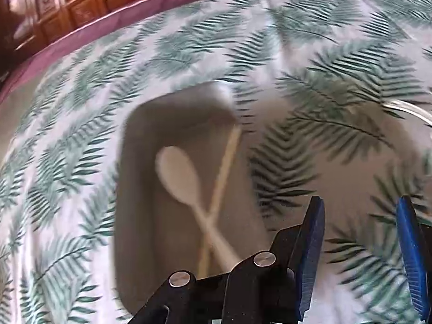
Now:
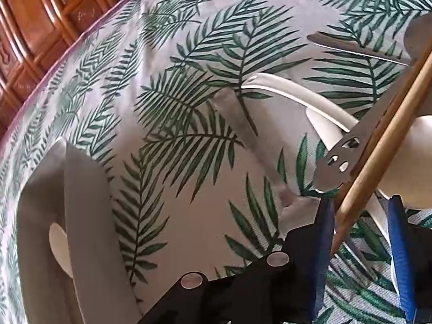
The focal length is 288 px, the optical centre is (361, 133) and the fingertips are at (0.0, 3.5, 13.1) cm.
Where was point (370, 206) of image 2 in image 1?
out of view
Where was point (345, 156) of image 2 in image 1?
out of view
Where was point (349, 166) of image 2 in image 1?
out of view
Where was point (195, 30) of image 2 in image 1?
[331, 46]
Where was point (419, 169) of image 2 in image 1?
out of view
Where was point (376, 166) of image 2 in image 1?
out of view
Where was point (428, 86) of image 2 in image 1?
out of view
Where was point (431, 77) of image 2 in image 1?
out of view
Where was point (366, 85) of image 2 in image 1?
out of view
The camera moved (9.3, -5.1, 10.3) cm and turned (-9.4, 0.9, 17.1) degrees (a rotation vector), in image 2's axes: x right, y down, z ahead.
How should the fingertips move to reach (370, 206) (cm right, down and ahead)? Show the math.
Same point in image 1: out of view, so can't triangulate
Depth ≈ 14.3 cm
Right of the camera = (x - centre x) * depth / focal length = (370 - 361) * 14.3 / 288 = 0.4 cm
Down from the camera = (y - centre y) * depth / focal length = (206 - 133) * 14.3 / 288 = 3.6 cm
From the fingertips = (right, down, depth) - fingertips = (0.4, 3.6, 14.3) - (0.0, 3.5, 13.1) = (0.4, 0.1, 1.2) cm
Would closing now pinch that exact spot? maybe
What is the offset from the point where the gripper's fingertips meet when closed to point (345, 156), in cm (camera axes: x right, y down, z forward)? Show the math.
Same point in image 1: out of view, so can't triangulate
Depth ≈ 14.8 cm
Right of the camera = (x - centre x) * depth / focal length = (345 - 361) * 14.8 / 288 = -0.8 cm
Down from the camera = (y - centre y) * depth / focal length = (156 - 133) * 14.8 / 288 = 1.2 cm
From the fingertips = (right, down, depth) - fingertips = (-0.8, 1.2, 14.8) - (0.0, 3.5, 13.1) = (-0.8, -2.3, 1.7) cm
Would closing now pinch that exact spot? no
